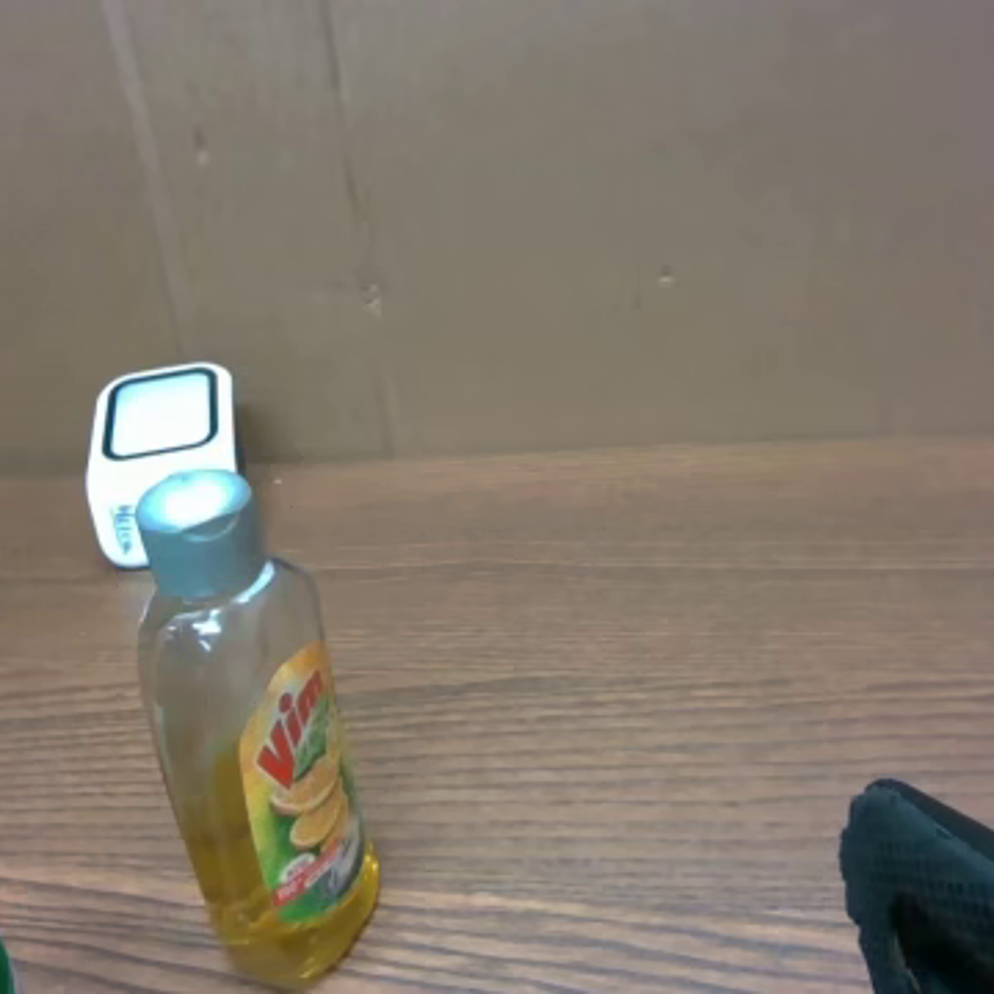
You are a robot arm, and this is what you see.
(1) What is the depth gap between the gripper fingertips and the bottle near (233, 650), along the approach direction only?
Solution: Roughly 12.9 cm.
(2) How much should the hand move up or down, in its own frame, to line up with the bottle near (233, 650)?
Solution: Down 6.7 cm.
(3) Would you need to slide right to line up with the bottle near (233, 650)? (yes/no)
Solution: no
